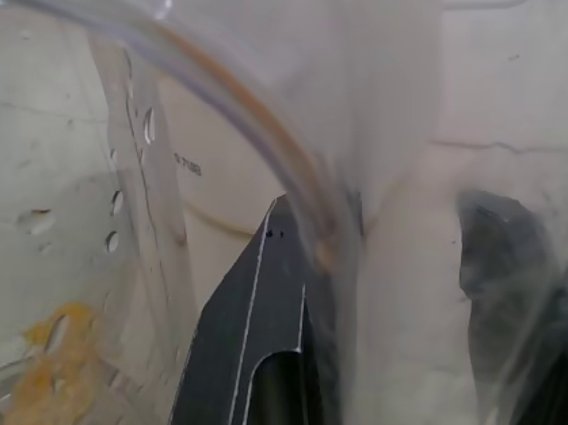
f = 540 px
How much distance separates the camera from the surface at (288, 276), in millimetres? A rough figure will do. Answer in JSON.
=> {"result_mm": 71}
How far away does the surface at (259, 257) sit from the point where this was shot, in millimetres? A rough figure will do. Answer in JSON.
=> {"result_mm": 72}
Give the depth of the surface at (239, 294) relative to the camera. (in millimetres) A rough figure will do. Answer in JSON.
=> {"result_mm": 68}
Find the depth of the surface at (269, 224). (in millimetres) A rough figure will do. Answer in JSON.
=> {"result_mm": 77}
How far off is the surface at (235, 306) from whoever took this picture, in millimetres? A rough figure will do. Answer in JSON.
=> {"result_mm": 67}
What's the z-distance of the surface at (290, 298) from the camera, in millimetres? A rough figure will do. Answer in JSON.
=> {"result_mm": 69}
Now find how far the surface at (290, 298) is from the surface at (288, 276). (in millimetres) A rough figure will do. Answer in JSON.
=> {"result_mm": 3}
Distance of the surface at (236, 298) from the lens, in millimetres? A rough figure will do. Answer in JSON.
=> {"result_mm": 68}
